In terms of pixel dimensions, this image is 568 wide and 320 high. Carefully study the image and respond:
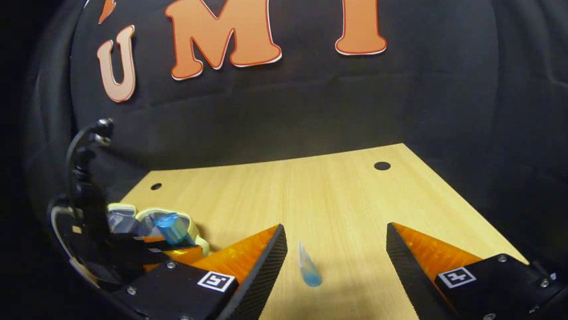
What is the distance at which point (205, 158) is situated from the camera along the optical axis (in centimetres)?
78.8

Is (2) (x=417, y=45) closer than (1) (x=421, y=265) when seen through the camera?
No

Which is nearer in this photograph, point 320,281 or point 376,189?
point 320,281

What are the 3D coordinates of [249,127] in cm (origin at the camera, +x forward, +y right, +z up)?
(70.0, -11.8, 12.0)

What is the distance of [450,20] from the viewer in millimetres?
402

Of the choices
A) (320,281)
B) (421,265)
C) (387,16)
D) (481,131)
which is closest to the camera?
(421,265)

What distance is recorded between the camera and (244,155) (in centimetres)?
77.1

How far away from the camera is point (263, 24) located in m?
0.49

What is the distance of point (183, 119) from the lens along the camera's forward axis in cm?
69.0

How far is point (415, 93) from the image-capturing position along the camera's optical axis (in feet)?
1.95

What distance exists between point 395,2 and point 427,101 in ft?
1.36

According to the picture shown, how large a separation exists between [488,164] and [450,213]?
0.43 meters

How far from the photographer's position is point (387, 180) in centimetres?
53.2

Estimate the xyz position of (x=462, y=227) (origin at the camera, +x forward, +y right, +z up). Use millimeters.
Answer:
(304, 346, -175)

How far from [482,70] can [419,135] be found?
378 mm

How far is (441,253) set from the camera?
0.08 m

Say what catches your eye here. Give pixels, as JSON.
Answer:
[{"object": "tube", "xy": [308, 267]}, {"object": "open suitcase", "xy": [126, 216]}, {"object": "blue bottle", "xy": [171, 228]}]

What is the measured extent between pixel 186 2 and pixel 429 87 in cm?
89.3
